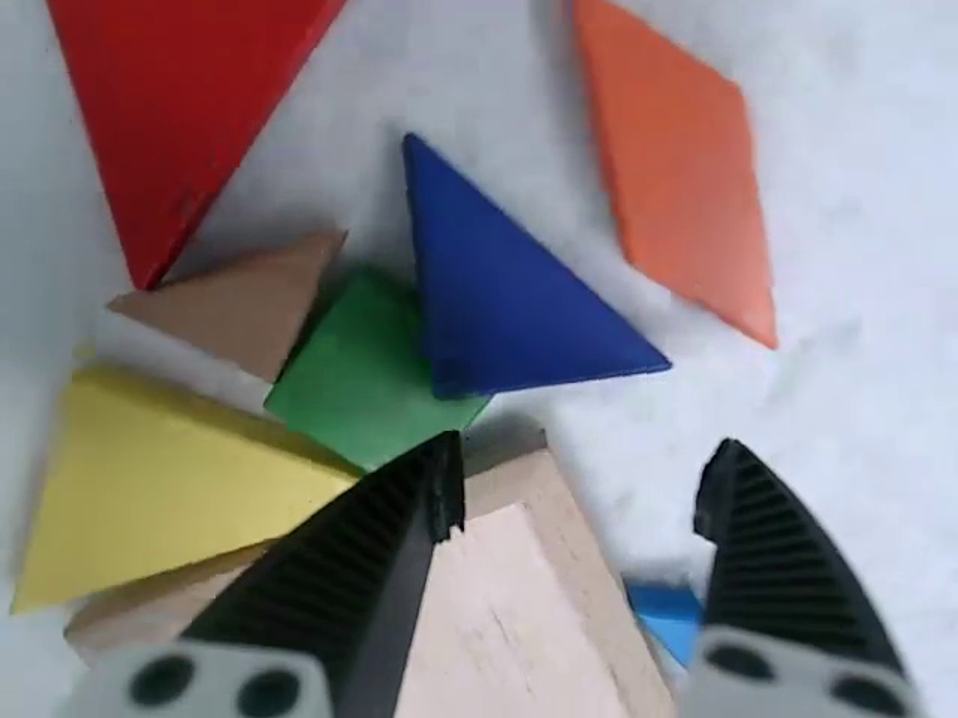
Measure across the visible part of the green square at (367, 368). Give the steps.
Real size ≈ 3.6 cm
Endpoints: (306, 332), (466, 427)
Size in pixels = √((466 − 306)² + (427 − 332)²) = 186 px
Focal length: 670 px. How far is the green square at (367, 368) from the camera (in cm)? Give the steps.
Distance from the camera = focal length × real size / size in pixels = 670 × 3.6 / 186 = 13.0 cm
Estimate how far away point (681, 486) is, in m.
0.150
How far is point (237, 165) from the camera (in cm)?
12.1
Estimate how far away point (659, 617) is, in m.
0.152
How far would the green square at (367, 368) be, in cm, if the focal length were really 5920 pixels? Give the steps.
Distance from the camera = focal length × real size / size in pixels = 5920 × 3.6 / 186 = 114.6 cm
